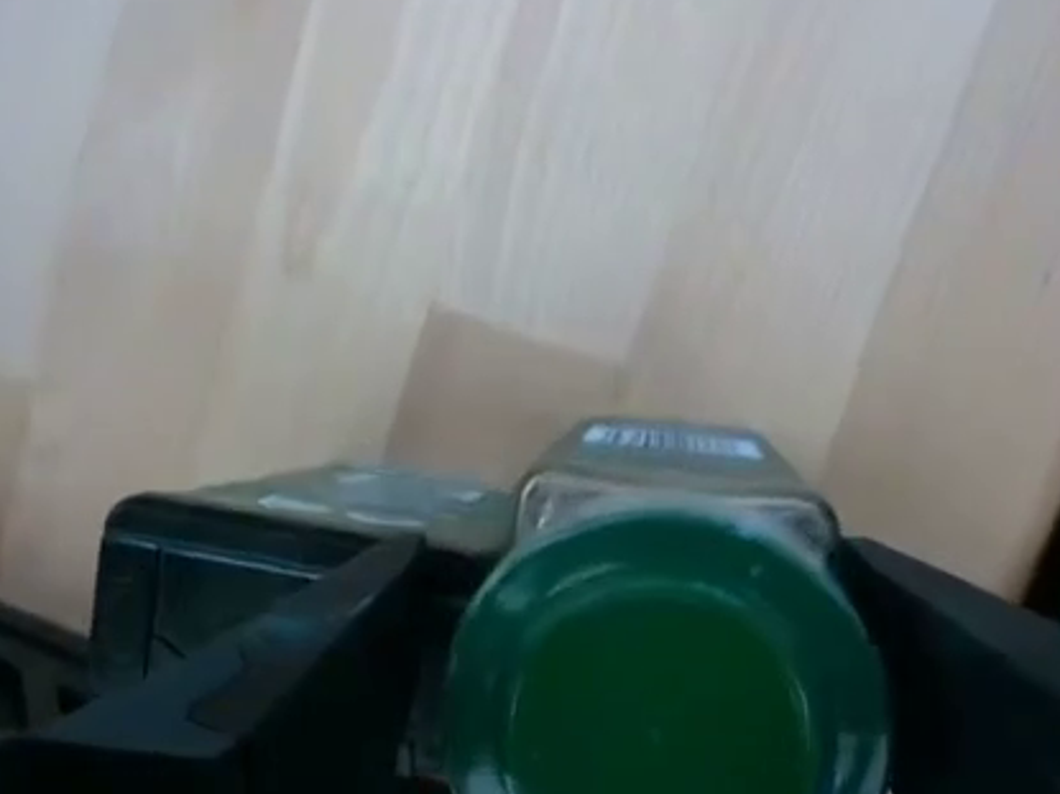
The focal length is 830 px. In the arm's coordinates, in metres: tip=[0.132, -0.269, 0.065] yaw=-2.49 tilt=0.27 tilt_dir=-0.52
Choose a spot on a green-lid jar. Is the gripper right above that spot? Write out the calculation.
Green-lid jar: pixel (673, 682)
Spot straight below the gripper: (604, 571)
Gap right in the picture ≈ 0.006 m
Gap up in the picture ≈ 0.000 m
Picture right, in the arm's axes = (cos(yaw), sin(yaw)) = (cos(-2.49), sin(-2.49)) = (-0.795, -0.606)
Picture up, in the arm's axes = (-sin(yaw), cos(yaw)) = (0.606, -0.795)
Move = gap right × picture right + gap up × picture up = 0.006 × (-0.795, -0.606) + 0.000 × (0.606, -0.795) = (-0.005, -0.004) m
Target = tip + move = (0.132, -0.269) + (-0.005, -0.004) = (0.127, -0.273) m
Distance to move = √((-0.005)² + (-0.004)²) = 0.006 m
Lined up (within 0.02 m)? 0.006 < 0.02, so yes
